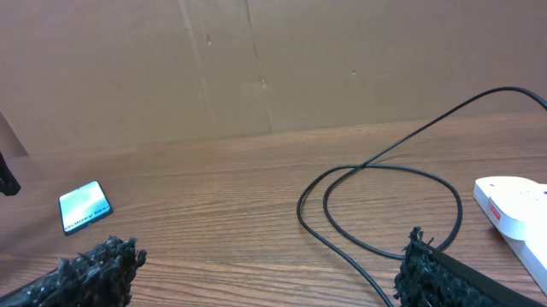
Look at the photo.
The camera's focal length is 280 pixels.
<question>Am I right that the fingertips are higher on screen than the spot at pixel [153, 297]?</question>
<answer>Yes.</answer>
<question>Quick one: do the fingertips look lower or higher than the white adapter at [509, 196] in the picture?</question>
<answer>Lower.</answer>
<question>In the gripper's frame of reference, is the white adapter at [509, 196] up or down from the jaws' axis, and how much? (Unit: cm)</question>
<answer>8.0 cm down.</answer>
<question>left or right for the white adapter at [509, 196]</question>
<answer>Right.</answer>
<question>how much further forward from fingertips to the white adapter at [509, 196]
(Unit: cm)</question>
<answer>Around 15.7 cm.</answer>
